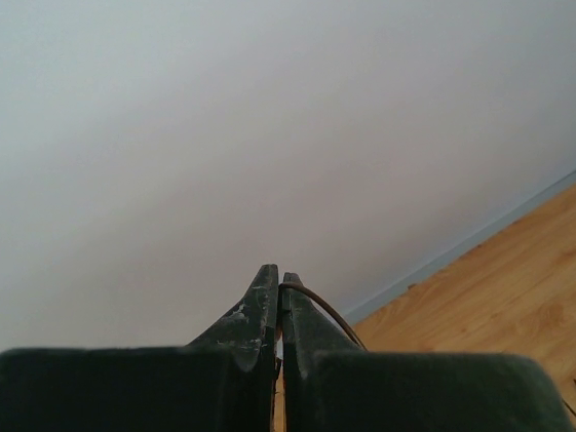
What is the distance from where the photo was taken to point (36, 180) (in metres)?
0.317

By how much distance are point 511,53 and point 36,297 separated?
571 millimetres

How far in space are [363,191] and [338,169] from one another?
5.4 centimetres

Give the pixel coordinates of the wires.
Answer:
(324, 308)

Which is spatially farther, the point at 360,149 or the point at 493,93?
the point at 493,93

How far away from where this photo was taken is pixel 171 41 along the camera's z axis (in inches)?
12.06

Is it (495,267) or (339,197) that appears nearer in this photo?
(339,197)

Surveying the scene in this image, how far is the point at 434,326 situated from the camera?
54.2 cm

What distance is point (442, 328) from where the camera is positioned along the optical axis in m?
0.537

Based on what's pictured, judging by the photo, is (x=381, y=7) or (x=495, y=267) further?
(x=495, y=267)

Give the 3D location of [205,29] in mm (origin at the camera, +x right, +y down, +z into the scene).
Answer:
(-64, -145, 312)

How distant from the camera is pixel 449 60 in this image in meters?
0.433

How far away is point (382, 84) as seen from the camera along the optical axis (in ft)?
1.352

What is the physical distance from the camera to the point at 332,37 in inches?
14.23

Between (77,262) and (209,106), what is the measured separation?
19.1cm

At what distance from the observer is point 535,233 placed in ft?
1.951

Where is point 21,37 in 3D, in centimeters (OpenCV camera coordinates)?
(-17.9, -11.9, 26.5)

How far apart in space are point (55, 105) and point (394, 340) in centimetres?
47.8
